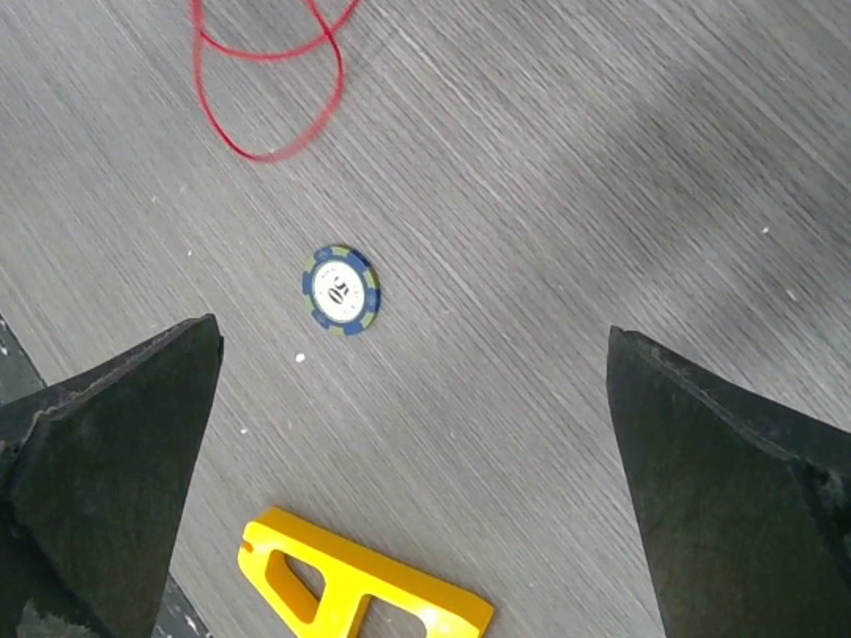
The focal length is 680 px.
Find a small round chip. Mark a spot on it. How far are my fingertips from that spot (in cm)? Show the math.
Where the fingertips would meet: pixel (408, 339), depth ≈ 14.9 cm
Small round chip: pixel (342, 292), depth ≈ 29.7 cm
Forward = object depth - fingertip depth = 29.7 - 14.9 = 14.8 cm
Right of the fingertips ≈ -3.2 cm
Down from the fingertips ≈ -0.4 cm
Distance = √(forward² + right² + down²) = √(14.8² + (-3.2)² + (-0.4)²) = 15.1 cm
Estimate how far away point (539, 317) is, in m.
0.256
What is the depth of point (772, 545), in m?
0.080
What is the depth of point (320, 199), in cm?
29.6
